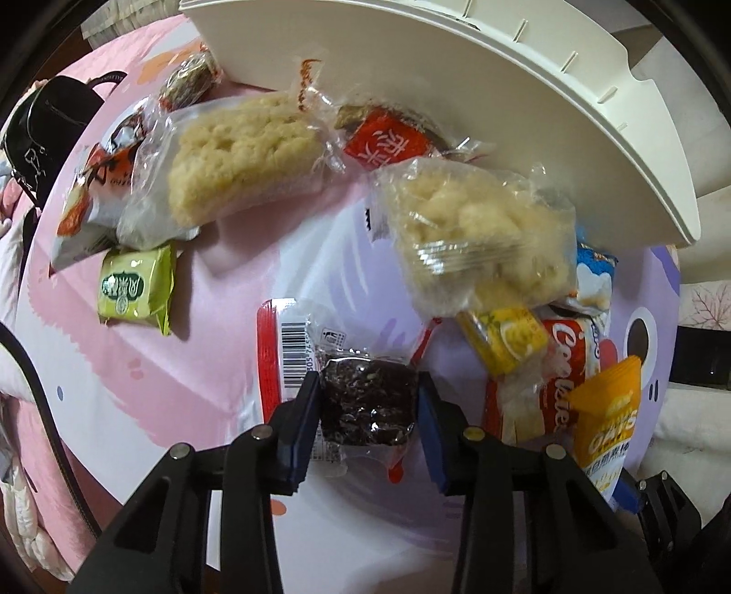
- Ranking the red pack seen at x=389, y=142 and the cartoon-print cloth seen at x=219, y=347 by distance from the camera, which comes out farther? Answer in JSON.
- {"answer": "cartoon-print cloth"}
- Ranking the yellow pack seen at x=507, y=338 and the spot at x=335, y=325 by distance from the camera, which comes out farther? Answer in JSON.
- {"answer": "spot at x=335, y=325"}
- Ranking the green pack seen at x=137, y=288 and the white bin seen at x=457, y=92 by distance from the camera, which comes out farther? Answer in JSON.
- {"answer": "green pack"}
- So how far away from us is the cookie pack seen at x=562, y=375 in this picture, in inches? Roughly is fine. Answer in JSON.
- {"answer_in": 4}
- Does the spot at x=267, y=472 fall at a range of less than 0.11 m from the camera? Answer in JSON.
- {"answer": true}
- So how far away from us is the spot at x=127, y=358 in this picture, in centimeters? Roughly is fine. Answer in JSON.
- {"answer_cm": 13}
